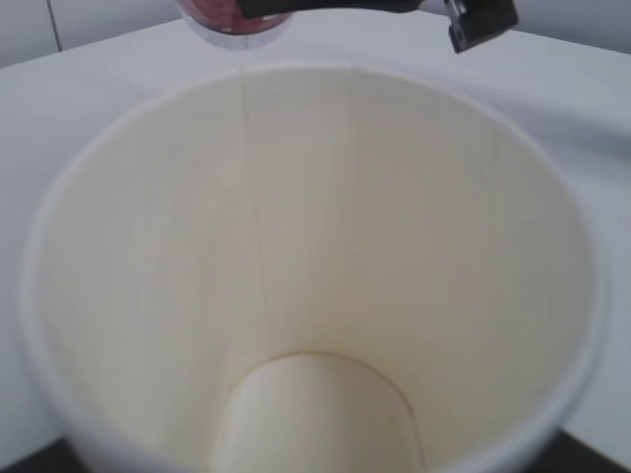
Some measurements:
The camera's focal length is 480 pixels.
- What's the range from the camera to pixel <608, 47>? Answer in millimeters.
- About 550 mm.
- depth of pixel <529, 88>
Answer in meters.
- About 0.419 m.
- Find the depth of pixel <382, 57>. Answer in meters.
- About 0.462 m.
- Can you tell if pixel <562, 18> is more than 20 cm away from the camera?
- Yes.
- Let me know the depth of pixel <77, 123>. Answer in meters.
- About 0.310 m.
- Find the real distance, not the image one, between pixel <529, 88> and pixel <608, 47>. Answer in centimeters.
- About 21.3 cm.
